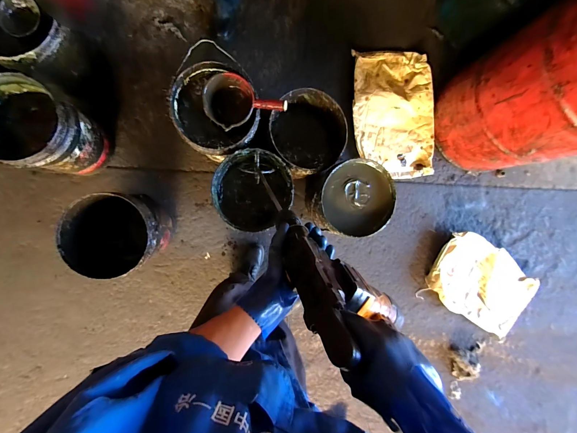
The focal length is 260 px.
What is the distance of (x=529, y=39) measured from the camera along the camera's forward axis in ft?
3.38

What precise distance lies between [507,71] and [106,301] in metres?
2.08

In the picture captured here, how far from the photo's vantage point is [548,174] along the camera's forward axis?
1.71m

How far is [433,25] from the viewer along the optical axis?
1.51 m

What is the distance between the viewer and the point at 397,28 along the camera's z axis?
1.54m

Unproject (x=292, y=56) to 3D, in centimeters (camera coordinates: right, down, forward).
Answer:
(2.2, -85.5, 137.9)

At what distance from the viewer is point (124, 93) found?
3.984 feet

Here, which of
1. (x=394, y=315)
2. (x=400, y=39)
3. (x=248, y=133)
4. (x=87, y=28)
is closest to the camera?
(x=394, y=315)

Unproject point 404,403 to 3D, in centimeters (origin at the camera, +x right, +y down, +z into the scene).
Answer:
(12.6, 20.3, 28.8)

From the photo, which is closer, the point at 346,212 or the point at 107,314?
the point at 346,212

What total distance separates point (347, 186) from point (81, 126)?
3.549 feet

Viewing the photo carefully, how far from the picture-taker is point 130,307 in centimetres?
131.8

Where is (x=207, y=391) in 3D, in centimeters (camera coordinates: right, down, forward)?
(-7.4, 15.8, 23.5)

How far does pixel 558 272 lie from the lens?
1719 mm

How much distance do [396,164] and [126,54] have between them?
1508 mm

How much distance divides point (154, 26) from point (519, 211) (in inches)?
93.10

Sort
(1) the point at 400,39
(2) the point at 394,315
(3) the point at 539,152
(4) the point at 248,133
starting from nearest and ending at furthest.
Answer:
(2) the point at 394,315, (4) the point at 248,133, (3) the point at 539,152, (1) the point at 400,39

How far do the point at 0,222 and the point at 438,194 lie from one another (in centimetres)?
228.0

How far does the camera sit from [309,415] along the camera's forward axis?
0.26 m

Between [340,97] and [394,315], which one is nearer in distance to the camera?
[394,315]

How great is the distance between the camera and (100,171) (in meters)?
1.25

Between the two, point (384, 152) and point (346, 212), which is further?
point (384, 152)

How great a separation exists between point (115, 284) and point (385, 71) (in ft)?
6.01
